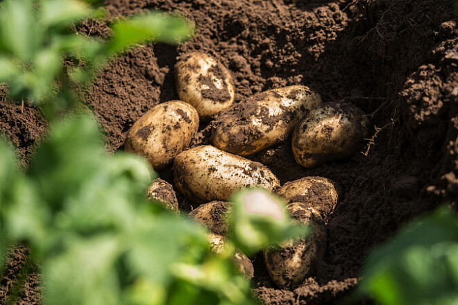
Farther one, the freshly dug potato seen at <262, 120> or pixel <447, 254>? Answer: The freshly dug potato seen at <262, 120>.
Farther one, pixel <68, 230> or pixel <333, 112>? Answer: Pixel <333, 112>.
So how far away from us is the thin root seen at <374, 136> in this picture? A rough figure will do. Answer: Roughly 54 centimeters.
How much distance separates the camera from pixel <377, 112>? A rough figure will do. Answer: Roughly 57 centimeters.
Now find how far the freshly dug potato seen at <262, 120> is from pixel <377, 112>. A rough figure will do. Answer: Roughly 10 centimeters.
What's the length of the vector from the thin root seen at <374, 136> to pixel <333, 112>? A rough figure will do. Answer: Roughly 5 centimeters.
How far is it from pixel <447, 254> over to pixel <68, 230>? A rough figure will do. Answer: Roughly 21 centimeters.
